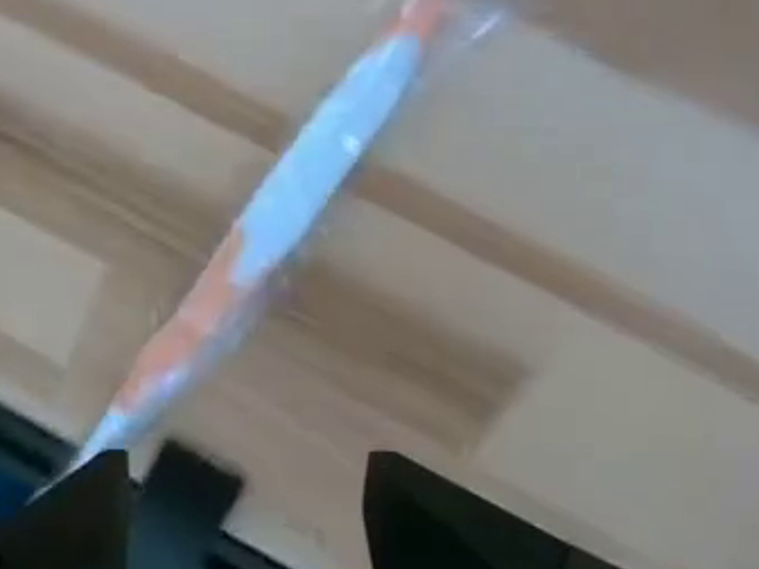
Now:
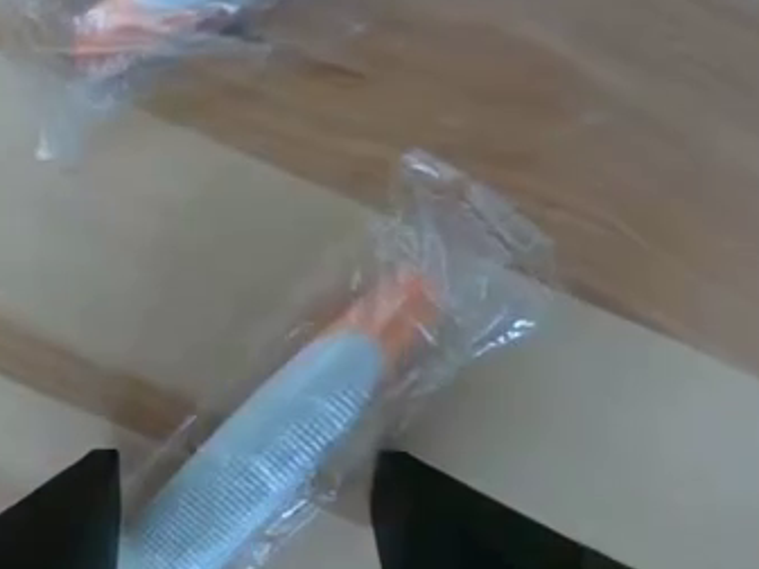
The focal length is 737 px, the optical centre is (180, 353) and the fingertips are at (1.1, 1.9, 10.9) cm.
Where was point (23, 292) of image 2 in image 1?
[223, 40]
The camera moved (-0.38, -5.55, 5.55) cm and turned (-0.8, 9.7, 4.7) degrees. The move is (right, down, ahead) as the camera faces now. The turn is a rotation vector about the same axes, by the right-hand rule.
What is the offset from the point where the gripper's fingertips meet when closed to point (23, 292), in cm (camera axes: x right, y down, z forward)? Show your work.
Same point in image 1: (223, 40)
Lens distortion: small
Corrected for the turn = (223, 40) rotated by (0.8, -9.7, -4.7) degrees = (71, 28)
Parallax in y = 28 - 292 = -264 px
Pixels from centre = 28 - 353 = -325 px
Depth = (focal length * move down - pixels from centre * move ahead) / parallax = (737 * (-5.55) - (-325) * 5.55) / (-264) = (-4090.35 - (-1803.75)) / (-264) = -2286.6 / (-264) = 8.7 cm
Right of the camera = (x - centre x) * depth / focal length = (23 - 180) * 8.7 / 737 = -1.9 cm
Down from the camera = (y - centre y) * depth / focal length = (292 - 353) * 8.7 / 737 = -0.7 cm
Offset = (right, down, depth) - fingertips = (-1.9, -0.7, 8.7) - (1.1, 1.9, 10.9) = (-3.0, -2.6, -2.2) cm
Between the fingers? no
